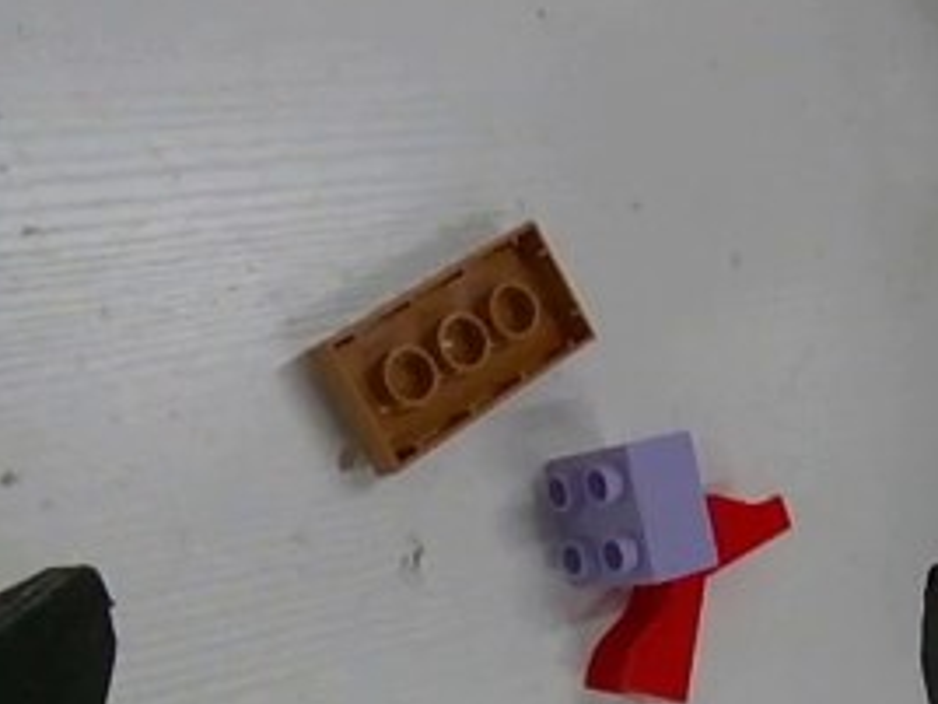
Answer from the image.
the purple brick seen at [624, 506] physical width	3.5 centimetres
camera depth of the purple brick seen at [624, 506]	30.5 centimetres
